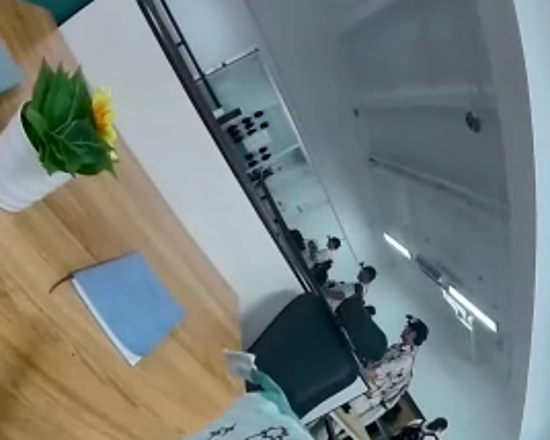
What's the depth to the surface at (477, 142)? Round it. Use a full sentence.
The range from the camera to the surface at (477, 142) is 298 cm.
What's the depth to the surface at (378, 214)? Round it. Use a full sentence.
The range from the camera to the surface at (378, 214) is 566 cm.
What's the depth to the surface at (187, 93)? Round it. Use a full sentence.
The range from the camera to the surface at (187, 93) is 86 cm.
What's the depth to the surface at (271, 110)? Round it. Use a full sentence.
The range from the camera to the surface at (271, 110) is 609 cm.
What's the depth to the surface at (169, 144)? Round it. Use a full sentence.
The range from the camera to the surface at (169, 144) is 90 cm.
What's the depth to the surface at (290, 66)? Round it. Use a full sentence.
The range from the camera to the surface at (290, 66) is 532 cm.
